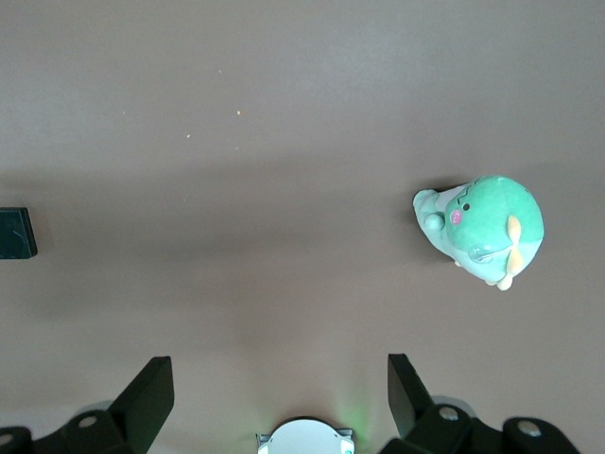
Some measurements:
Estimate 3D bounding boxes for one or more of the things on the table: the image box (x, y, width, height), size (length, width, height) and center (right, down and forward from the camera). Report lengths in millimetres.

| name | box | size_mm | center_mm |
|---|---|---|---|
| green plush toy | [413, 176, 131, 114] | [113, 93, 180] | [212, -17, 468] |

